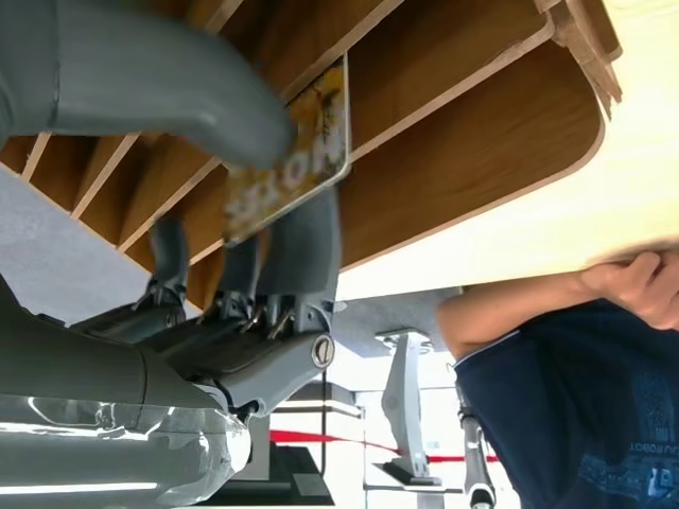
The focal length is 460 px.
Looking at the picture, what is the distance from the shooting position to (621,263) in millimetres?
468

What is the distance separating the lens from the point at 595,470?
1.768 feet

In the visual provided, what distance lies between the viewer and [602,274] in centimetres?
46.4

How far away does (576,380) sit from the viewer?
587mm

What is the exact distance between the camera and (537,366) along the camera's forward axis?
0.60m

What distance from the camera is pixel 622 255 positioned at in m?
0.46

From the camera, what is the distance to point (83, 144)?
0.18 m

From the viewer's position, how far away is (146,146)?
0.20 meters
